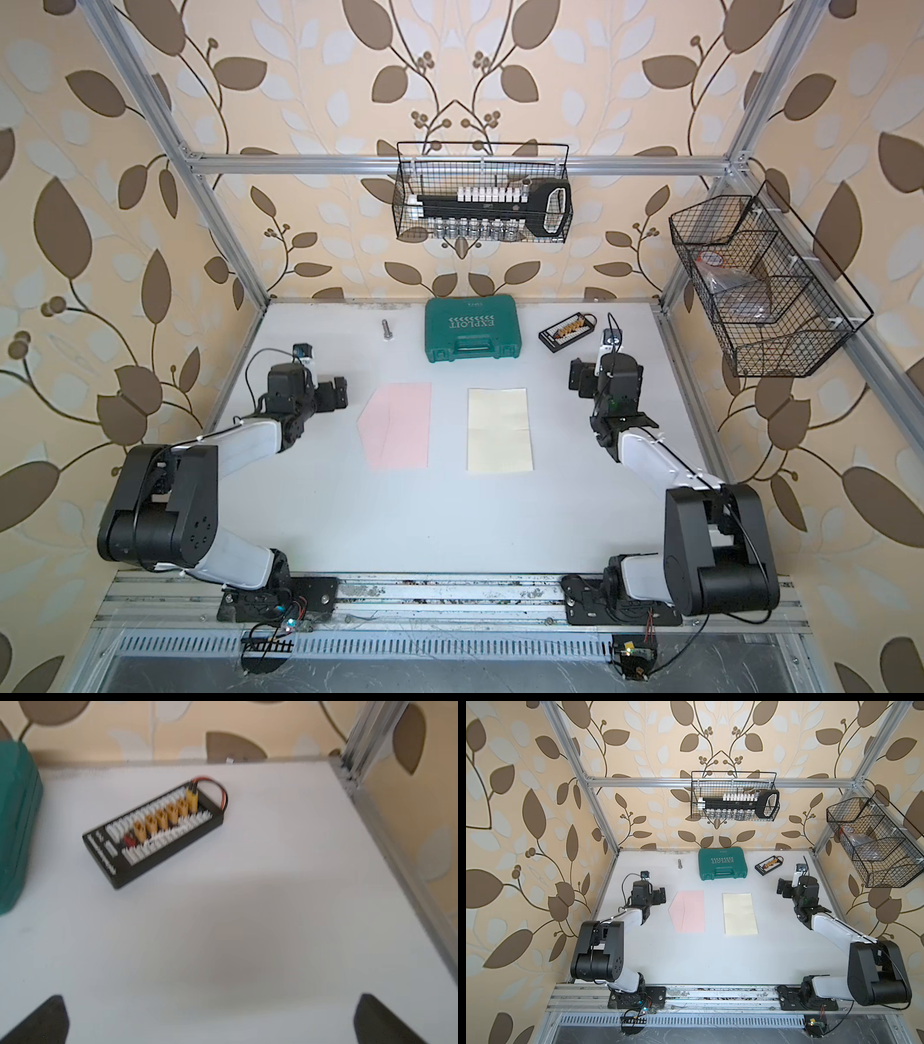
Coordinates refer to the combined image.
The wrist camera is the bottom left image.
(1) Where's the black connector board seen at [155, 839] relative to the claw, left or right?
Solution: left
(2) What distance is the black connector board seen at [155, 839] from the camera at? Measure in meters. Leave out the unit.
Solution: 0.299
